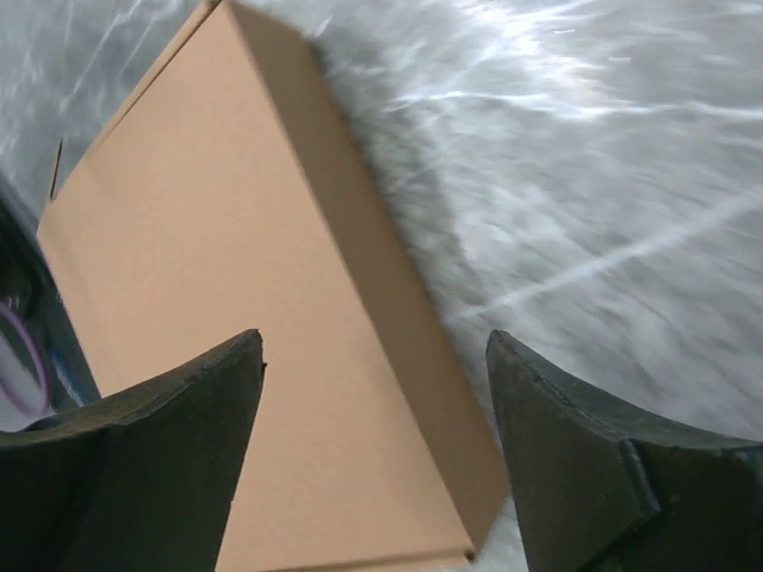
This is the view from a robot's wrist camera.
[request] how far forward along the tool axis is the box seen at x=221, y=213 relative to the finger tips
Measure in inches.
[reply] 3.2 inches or so.
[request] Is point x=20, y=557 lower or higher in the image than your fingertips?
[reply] In the image, point x=20, y=557 appears lower than the fingertips.
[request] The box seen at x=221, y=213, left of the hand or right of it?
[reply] Left, that's it.
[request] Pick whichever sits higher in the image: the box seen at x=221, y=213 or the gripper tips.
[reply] The box seen at x=221, y=213 is higher in the image.
